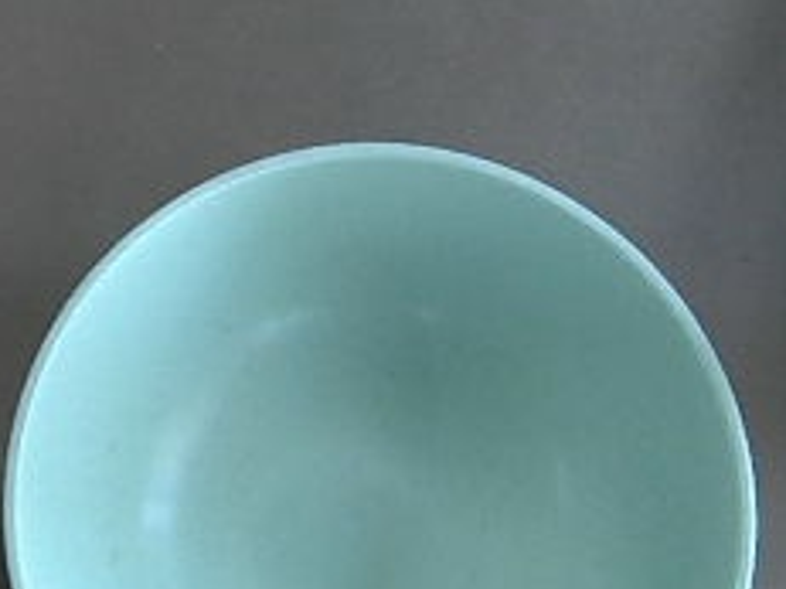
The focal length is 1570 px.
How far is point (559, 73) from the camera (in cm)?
35.3
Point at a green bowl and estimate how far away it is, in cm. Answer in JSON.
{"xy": [375, 491], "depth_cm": 33.1}
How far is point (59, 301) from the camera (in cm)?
34.9
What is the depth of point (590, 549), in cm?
31.1
